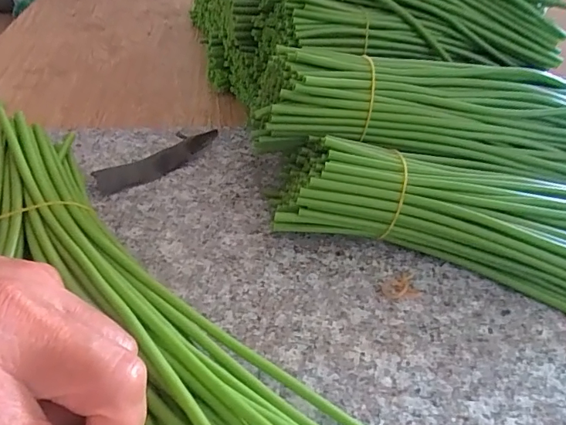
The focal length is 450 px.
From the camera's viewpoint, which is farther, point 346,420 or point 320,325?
point 320,325

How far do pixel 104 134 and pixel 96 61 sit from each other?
195mm

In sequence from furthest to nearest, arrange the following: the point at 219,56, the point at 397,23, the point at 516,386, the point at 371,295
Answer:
1. the point at 219,56
2. the point at 397,23
3. the point at 371,295
4. the point at 516,386

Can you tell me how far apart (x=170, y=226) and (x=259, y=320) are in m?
0.10

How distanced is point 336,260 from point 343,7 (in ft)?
0.65

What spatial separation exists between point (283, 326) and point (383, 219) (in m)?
0.09

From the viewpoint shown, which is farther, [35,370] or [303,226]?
[303,226]

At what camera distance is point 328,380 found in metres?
0.21

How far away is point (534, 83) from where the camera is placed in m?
0.34

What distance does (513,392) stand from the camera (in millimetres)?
216

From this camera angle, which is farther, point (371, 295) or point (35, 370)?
point (371, 295)

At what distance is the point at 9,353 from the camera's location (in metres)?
0.14

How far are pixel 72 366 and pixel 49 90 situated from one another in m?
0.40

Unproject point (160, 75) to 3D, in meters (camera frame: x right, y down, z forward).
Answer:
(-0.141, -0.157, 0.511)

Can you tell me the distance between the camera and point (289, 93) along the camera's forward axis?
277mm

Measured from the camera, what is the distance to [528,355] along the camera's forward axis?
0.761ft

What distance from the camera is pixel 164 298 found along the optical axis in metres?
0.22

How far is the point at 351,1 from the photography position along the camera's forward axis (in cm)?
35.0

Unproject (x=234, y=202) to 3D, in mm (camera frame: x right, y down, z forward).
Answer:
(-35, -7, 319)

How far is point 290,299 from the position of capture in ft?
0.83

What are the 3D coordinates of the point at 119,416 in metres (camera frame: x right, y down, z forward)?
(-0.053, 0.066, 0.145)

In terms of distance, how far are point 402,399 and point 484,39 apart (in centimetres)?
31.3

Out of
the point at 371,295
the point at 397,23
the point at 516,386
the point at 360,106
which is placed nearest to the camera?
the point at 516,386
